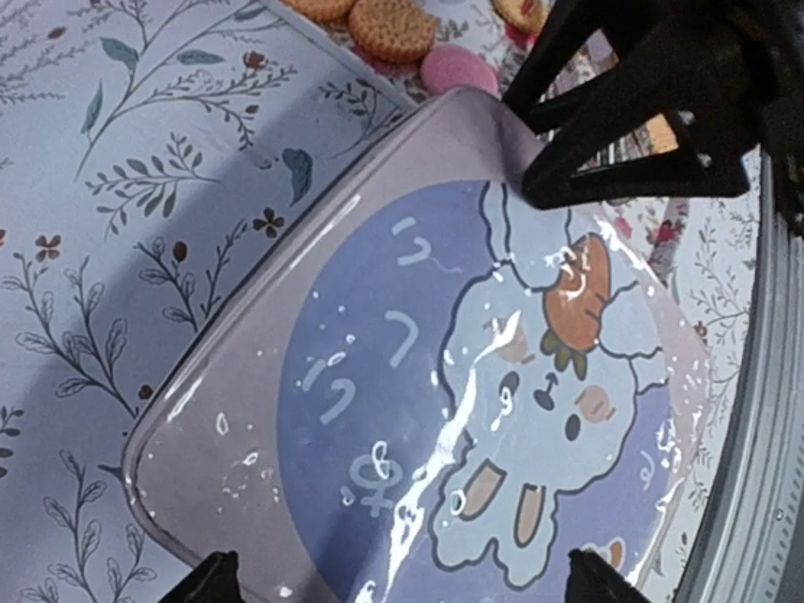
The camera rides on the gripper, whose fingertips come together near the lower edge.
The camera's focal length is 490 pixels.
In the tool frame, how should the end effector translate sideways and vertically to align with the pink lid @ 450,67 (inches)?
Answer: To center the pink lid @ 450,67 on the tool axis, the gripper moves 1.0 in to the right and 4.4 in up.
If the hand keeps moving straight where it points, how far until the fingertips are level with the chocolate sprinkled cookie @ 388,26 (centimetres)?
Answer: About 20.5 cm.
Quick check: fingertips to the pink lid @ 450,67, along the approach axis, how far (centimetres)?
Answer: I'd say 21.2 cm.
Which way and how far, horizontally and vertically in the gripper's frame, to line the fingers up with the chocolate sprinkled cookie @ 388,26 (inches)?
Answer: Move the gripper 0.3 in to the left and 5.3 in up.
